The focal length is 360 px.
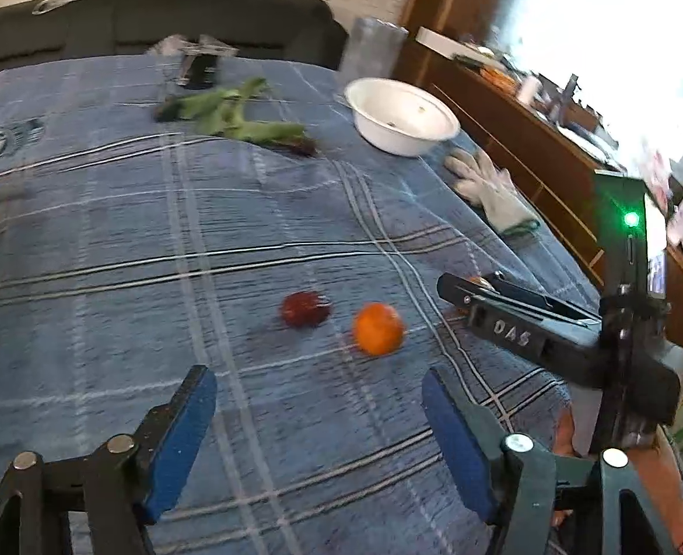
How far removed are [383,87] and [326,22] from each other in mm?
969

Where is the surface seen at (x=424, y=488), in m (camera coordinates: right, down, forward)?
(0.046, 0.114, 0.167)

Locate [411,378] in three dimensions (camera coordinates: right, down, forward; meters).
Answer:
(0.044, 0.063, 0.216)

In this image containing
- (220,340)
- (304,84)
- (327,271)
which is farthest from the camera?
(304,84)

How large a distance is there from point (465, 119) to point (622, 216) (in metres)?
0.882

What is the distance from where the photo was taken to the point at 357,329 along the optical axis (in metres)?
0.213

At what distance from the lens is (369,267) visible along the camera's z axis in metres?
0.272

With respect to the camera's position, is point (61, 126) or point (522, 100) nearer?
point (61, 126)

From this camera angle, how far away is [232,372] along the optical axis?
18.4 cm

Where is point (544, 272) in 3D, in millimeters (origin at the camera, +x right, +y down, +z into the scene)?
(224, -5, 351)

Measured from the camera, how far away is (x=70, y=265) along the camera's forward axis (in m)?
0.188

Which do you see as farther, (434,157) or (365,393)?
(434,157)

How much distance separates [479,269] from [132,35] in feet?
4.198

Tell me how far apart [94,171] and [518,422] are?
38.8 centimetres

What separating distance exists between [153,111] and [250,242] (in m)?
0.248

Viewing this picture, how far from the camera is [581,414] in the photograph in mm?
137

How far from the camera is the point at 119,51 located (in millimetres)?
861

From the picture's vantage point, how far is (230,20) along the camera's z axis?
3.223ft

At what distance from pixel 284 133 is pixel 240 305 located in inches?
9.07

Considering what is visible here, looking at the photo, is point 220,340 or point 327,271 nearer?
point 220,340

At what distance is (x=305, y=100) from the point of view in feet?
1.564

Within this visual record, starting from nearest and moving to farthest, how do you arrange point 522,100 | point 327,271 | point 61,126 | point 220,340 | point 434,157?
point 220,340
point 327,271
point 61,126
point 434,157
point 522,100

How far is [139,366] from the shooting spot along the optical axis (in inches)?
6.56
